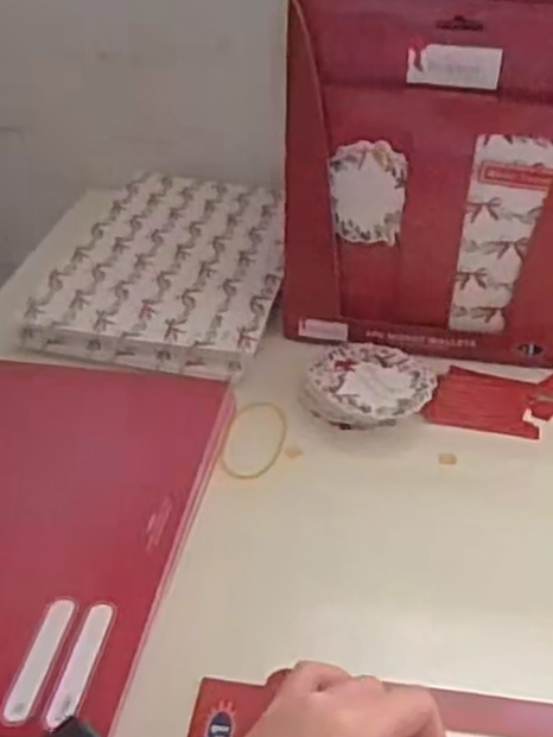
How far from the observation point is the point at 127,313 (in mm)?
619

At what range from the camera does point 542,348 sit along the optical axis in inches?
23.57

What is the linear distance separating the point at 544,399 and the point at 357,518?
171 mm

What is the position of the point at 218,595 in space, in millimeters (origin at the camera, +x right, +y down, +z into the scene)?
(-31, 121, 452)

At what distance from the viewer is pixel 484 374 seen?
60.5 centimetres

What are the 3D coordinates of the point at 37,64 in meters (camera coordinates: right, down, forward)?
(-0.263, -0.335, 0.945)

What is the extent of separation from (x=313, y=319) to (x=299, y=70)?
0.584ft

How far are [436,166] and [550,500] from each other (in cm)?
21.9

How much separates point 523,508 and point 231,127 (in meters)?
0.472

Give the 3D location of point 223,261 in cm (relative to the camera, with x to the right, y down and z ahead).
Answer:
(-4.2, -8.5, 67.8)

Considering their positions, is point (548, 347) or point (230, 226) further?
point (230, 226)

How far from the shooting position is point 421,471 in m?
0.520

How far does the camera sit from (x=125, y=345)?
23.71 inches

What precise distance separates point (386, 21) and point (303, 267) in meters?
0.173

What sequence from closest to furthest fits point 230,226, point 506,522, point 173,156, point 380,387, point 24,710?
point 24,710, point 506,522, point 380,387, point 230,226, point 173,156

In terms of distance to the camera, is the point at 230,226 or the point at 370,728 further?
the point at 230,226

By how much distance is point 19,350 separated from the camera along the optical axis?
2.005 feet

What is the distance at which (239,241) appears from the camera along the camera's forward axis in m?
0.707

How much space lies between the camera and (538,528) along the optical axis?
0.487 metres

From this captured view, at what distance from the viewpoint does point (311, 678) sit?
0.372 meters

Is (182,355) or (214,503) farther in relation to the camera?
(182,355)

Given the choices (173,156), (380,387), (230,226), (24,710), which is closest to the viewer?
(24,710)

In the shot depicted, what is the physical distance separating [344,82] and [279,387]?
202mm
